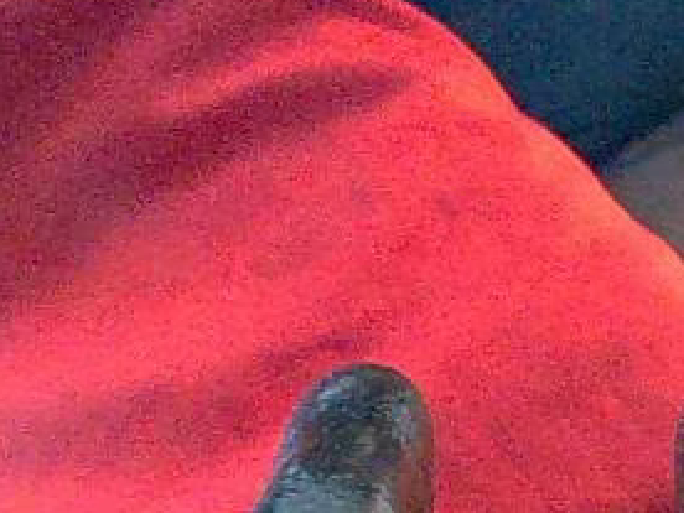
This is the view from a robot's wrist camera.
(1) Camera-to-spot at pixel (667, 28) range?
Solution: Roughly 17.5 inches
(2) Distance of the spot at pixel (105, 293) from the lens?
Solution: Roughly 14.2 inches
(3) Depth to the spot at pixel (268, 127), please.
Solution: Roughly 14.3 inches
